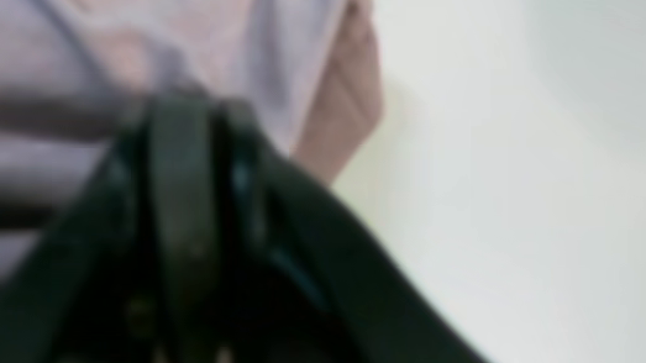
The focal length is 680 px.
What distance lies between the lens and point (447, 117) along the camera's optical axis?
0.17 m

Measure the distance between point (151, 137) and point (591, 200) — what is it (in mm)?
123

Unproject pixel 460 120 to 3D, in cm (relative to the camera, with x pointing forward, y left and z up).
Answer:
(17.4, -3.2, 1.5)

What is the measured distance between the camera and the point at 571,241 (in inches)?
6.94

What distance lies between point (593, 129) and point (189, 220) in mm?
126

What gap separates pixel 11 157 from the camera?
13.4 centimetres

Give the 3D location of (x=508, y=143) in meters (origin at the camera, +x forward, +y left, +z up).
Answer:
(0.176, -0.044, 0.009)

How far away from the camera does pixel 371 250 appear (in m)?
0.09

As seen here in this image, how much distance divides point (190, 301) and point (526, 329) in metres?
0.10

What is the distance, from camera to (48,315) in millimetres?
69

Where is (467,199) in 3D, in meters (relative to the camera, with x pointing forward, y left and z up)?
(0.171, -0.034, -0.004)

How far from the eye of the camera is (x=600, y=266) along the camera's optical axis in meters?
0.18

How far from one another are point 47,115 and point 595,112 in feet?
0.44

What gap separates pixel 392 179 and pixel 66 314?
0.11 meters

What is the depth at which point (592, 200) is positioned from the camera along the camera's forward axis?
0.588 feet

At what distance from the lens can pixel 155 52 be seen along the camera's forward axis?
14.4 cm

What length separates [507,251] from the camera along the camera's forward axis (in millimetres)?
172
